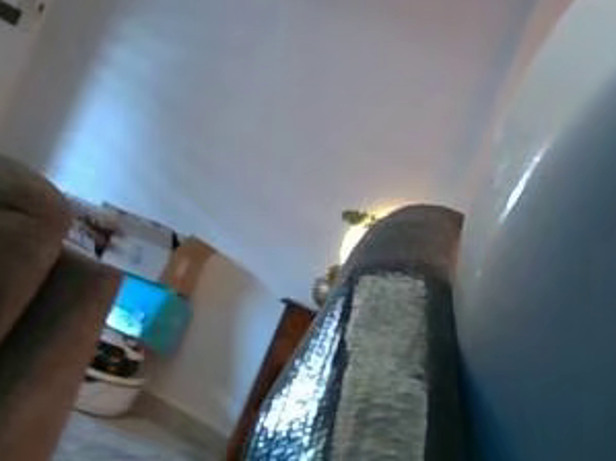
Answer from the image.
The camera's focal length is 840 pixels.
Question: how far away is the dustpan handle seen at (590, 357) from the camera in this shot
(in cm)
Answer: 6.1 centimetres

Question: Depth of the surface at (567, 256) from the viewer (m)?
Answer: 0.059 metres

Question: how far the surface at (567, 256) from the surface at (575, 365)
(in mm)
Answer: 9 millimetres

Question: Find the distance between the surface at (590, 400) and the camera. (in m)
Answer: 0.062 metres

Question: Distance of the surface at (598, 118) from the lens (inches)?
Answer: 2.2 inches

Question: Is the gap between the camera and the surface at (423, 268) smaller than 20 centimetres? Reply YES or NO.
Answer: YES

